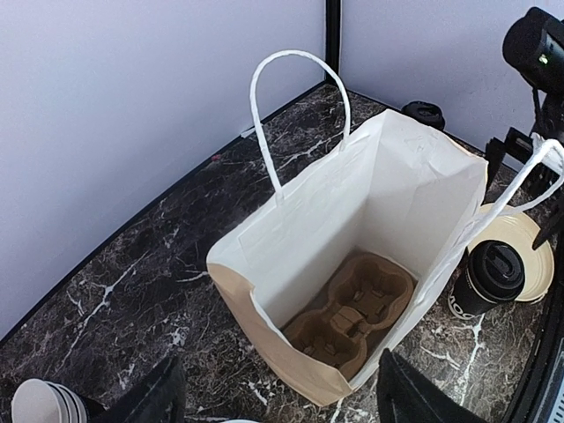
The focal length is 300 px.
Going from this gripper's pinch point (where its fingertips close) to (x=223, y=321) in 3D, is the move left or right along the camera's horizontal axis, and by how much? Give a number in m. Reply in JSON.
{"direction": "left", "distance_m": 0.078}

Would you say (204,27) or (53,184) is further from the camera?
(204,27)

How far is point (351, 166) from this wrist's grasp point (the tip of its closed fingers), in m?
0.21

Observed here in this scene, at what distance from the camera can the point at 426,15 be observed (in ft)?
1.77

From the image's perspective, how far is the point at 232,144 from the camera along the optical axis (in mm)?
686

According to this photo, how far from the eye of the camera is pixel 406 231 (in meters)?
0.33

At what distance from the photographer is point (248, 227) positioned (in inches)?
7.92

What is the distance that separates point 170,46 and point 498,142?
51.1 cm

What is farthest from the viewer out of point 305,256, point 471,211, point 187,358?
point 187,358

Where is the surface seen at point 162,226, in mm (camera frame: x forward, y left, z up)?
(535, 208, -26)

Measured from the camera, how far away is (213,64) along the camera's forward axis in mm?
539

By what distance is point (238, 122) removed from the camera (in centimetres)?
67.5

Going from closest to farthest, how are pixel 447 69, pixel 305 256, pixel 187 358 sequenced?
pixel 305 256 < pixel 187 358 < pixel 447 69

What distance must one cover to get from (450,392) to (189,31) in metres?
0.71

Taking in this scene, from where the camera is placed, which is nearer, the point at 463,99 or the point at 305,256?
the point at 305,256

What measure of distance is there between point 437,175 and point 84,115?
0.49 m

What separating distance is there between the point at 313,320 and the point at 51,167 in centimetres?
45.9

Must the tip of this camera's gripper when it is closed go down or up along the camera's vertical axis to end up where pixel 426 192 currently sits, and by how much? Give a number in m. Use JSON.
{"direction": "up", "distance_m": 0.074}

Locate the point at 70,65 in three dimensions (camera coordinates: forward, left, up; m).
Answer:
(0.337, 0.299, 0.216)

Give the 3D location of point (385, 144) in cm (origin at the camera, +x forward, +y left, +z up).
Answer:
(28.1, -11.0, 6.7)

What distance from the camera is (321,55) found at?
2.551 ft

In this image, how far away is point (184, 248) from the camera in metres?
0.50

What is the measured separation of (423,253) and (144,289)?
42.2 centimetres

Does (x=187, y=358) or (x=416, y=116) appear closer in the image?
(x=187, y=358)

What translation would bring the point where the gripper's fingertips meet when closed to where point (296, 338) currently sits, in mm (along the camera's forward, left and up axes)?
(277, -26, -109)

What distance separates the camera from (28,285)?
429 mm

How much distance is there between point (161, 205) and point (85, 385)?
0.36 metres
